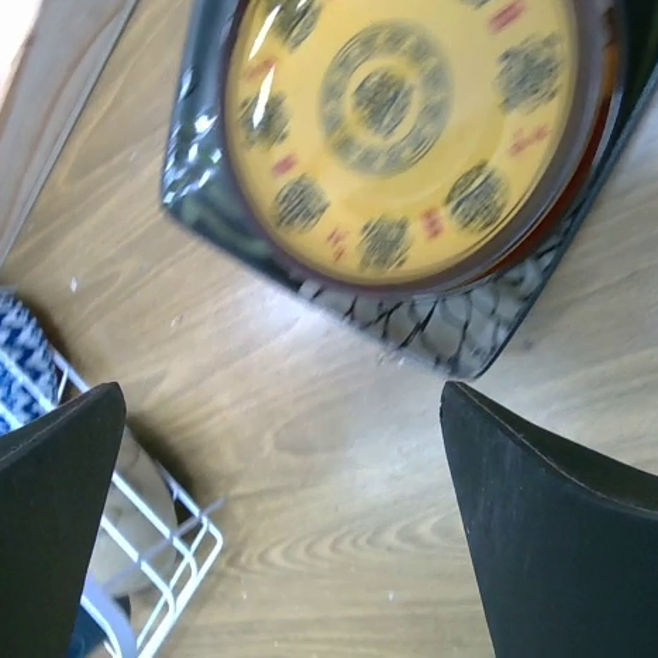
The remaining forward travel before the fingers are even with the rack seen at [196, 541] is 0.038 metres.
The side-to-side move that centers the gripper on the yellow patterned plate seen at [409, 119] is 0.047 metres to the right.
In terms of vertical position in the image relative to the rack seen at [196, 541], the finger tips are further up.
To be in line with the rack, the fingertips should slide 0.060 metres to the left.
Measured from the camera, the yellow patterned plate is 0.206 metres away.
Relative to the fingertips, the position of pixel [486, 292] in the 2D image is higher.
